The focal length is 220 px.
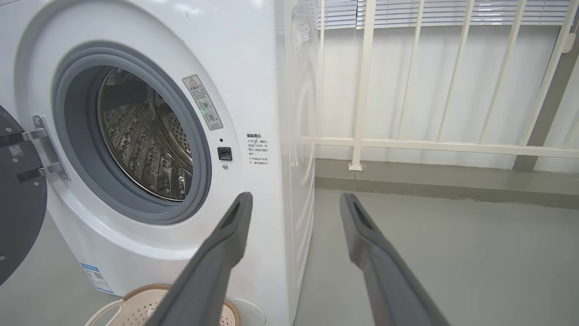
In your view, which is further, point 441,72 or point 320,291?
point 441,72

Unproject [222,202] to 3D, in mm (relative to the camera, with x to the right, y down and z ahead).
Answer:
(-122, 74, 402)

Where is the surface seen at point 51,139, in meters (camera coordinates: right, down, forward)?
(-0.494, -0.047, 0.432)

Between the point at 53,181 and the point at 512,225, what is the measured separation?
147.8 cm

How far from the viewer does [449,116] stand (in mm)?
1071

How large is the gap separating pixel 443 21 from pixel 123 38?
3.801 ft

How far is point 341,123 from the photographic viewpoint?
1.16m

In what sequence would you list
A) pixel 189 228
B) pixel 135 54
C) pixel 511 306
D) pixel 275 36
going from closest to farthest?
pixel 275 36 → pixel 135 54 → pixel 189 228 → pixel 511 306

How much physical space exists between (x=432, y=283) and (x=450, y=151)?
71.4 centimetres

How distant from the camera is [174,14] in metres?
0.27

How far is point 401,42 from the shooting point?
989 mm

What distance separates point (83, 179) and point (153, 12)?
39.8 cm

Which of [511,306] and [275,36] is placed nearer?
[275,36]

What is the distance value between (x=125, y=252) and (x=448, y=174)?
4.535 ft

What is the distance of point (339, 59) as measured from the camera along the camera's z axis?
3.419ft

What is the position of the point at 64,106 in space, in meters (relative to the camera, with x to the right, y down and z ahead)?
(-0.424, -0.104, 0.393)

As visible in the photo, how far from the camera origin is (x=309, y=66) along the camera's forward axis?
49.9cm

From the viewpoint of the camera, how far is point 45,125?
0.42 m

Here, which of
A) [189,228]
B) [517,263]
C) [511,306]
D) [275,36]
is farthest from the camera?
[517,263]

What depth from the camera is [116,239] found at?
496 mm

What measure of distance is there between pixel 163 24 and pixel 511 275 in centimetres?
104.9

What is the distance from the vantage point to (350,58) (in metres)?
1.03
